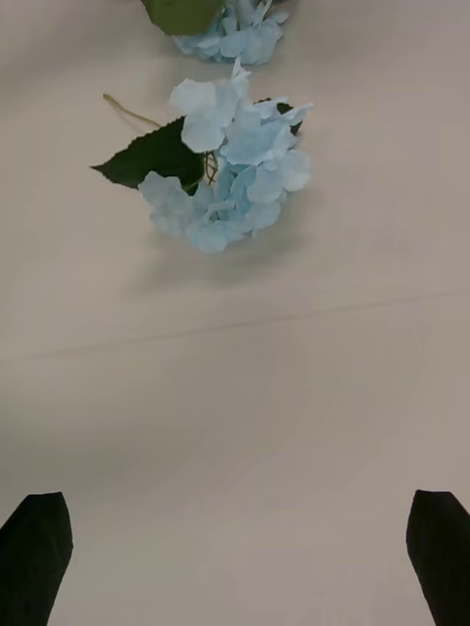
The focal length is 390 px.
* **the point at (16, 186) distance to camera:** 19.1 inches
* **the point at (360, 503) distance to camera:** 11.9 inches
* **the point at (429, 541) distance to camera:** 3.4 inches
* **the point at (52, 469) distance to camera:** 14.8 inches
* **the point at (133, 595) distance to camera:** 12.9 inches
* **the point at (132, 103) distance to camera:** 18.5 inches
